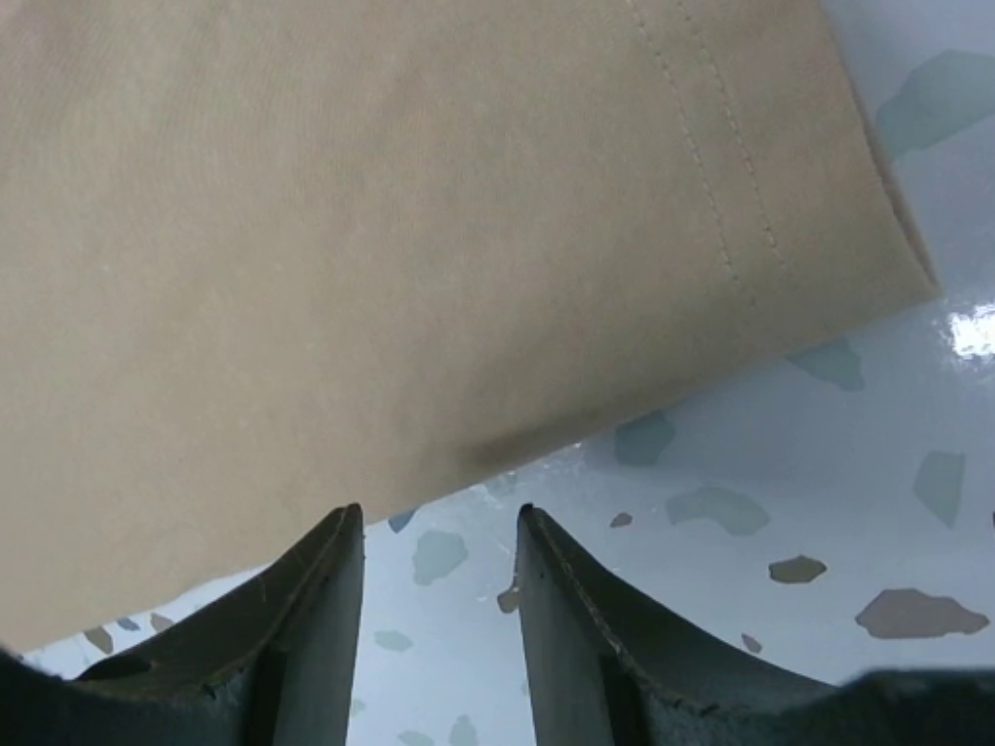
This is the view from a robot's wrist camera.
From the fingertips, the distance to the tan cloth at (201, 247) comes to 0.090 m.
